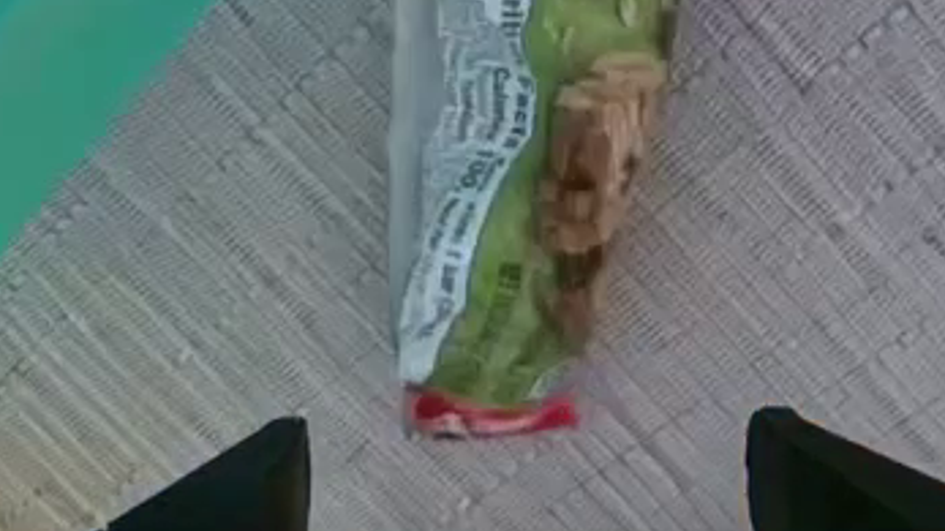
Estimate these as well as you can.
Say whether I should move up or down, in my camera's view, to point at the green-wrapped granola bar.
Answer: up
Compute the distance along the gripper's forward axis from the finger tips to the green-wrapped granola bar.
Answer: ~2.8 centimetres
